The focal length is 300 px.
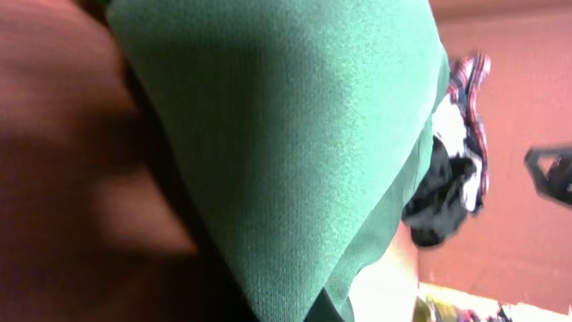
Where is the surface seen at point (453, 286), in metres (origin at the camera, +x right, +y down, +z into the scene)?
(0.516, 0.386, 0.916)

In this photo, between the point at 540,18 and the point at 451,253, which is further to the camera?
the point at 451,253

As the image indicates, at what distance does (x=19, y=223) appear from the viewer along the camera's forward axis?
0.07 meters

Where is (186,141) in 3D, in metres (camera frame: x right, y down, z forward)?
(-0.029, -0.006, 0.087)

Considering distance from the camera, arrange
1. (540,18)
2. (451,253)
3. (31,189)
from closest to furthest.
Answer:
(31,189)
(540,18)
(451,253)

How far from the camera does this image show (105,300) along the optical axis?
0.08 meters

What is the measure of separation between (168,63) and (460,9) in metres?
0.86

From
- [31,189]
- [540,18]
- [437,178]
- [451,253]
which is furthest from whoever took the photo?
[451,253]

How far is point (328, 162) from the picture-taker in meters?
0.08

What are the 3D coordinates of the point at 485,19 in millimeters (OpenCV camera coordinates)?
(508, -360, 759)

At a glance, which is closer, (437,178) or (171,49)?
(171,49)

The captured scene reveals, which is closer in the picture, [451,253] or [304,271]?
[304,271]

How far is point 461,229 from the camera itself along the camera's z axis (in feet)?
2.88

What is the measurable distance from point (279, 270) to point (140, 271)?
41mm

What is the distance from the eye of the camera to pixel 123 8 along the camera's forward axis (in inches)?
3.09

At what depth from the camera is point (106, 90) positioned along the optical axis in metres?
0.08

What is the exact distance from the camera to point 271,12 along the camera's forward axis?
0.254ft

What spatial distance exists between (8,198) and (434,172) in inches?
20.96

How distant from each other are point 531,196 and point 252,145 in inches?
38.11

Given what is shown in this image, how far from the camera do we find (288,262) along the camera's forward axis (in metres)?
0.08

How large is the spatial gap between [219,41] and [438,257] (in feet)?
3.37

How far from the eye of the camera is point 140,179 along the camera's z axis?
89 millimetres

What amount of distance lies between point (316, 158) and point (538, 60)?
92.1 centimetres
